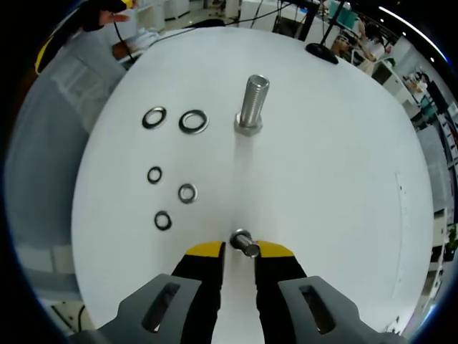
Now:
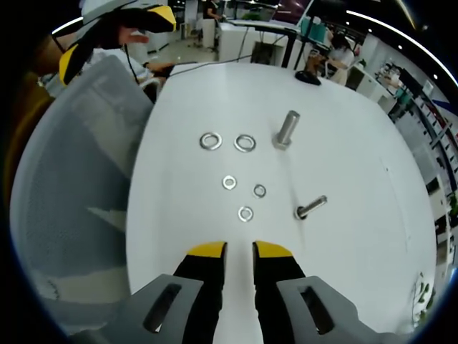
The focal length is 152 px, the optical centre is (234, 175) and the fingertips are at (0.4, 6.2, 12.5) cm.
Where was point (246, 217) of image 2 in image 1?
[162, 225]
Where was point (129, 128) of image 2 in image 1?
[92, 105]
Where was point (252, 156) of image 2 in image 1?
[197, 139]
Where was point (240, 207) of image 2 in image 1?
[157, 209]
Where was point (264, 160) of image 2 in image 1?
[213, 145]
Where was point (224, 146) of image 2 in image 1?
[167, 124]
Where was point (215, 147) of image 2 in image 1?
[157, 126]
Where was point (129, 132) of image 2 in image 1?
[92, 109]
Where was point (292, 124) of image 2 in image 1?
[256, 98]
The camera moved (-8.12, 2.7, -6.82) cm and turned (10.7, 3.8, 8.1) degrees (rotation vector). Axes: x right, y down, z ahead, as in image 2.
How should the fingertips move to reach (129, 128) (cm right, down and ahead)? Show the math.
Match in image 1: (92, 105)
Lens distortion: too large to triangulate
Estimated depth ≈ 22.4 cm
Right of the camera ≈ -19.5 cm
Down from the camera ≈ -8.6 cm
Offset = (right, down, depth) - fingertips = (-19.5, -8.6, 22.4) - (0.4, 6.2, 12.5) = (-19.9, -14.8, 9.9) cm
Between the fingers? no
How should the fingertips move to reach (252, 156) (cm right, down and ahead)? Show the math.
Match in image 1: (197, 139)
Lens distortion: small
Corrected for the turn = (197, 139) rotated by (-10.7, -3.8, -8.1) degrees = (184, 174)
Shift in x = 184 - 252 = -68 px
Pixels from centre = 184 - 234 = -50 px
Depth = (focal length × move right - pixels from centre × move ahead) / shift = (152 × (-8.12) - (-50) × (-6.82)) / (-68) = (-1234.24 - 341) / (-68) = -1575.24 / (-68) = 23.2 cm
Right of the camera = (x - centre x) × depth / focal length = (252 - 234) × 23.2 / 152 = 2.7 cm
Down from the camera = (y - centre y) × depth / focal length = (156 - 175) × 23.2 / 152 = -2.9 cm
Offset = (right, down, depth) - fingertips = (2.7, -2.9, 23.2) - (0.4, 6.2, 12.5) = (2.3, -9.1, 10.7) cm
Between the fingers? no
